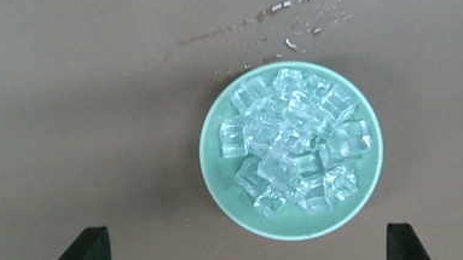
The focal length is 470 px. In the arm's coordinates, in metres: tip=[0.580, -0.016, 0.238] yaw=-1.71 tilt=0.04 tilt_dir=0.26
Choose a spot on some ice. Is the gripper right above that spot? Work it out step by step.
Ice: pixel (232, 128)
Where the gripper would land: (267, 123)
Gap right in the picture ≈ -0.026 m
Gap up in the picture ≈ -0.003 m
Picture right, in the arm's axes = (cos(yaw), sin(yaw)) = (cos(-1.71), sin(-1.71)) = (-0.139, -0.990)
Picture up, in the arm's axes = (-sin(yaw), cos(yaw)) = (0.990, -0.139)
Move = gap right × picture right + gap up × picture up = -0.026 × (-0.139, -0.990) + (-0.003) × (0.990, -0.139) = (0.001, 0.026) m
Target = tip + move = (0.580, -0.016) + (0.001, 0.026) = (0.581, 0.010) m
Distance to move = √(0.001² + 0.026²) = 0.026 m
Lined up (within 0.02 m)? 0.026 ≥ 0.02, so no
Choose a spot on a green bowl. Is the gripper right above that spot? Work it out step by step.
Green bowl: pixel (291, 224)
Where the gripper would land: (267, 123)
Gap right in the picture ≈ 0.018 m
Gap up in the picture ≈ -0.078 m
Picture right, in the arm's axes = (cos(yaw), sin(yaw)) = (cos(-1.71), sin(-1.71)) = (-0.139, -0.990)
Picture up, in the arm's axes = (-sin(yaw), cos(yaw)) = (0.990, -0.139)
Move = gap right × picture right + gap up × picture up = 0.018 × (-0.139, -0.990) + (-0.078) × (0.990, -0.139) = (-0.080, -0.007) m
Target = tip + move = (0.580, -0.016) + (-0.080, -0.007) = (0.500, -0.023) m
Distance to move = √((-0.080)² + (-0.007)²) = 0.080 m
Lined up (within 0.02 m)? 0.080 ≥ 0.02, so no
